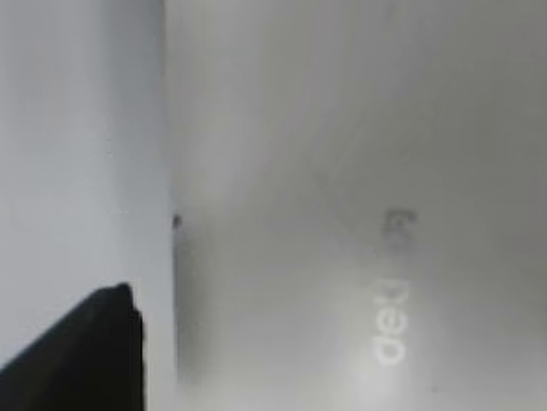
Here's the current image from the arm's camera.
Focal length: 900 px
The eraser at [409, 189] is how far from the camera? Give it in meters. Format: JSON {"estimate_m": 0.124}
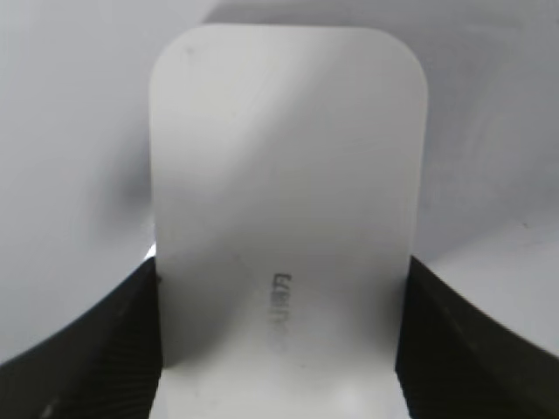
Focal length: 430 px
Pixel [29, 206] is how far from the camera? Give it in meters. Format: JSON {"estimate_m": 0.144}
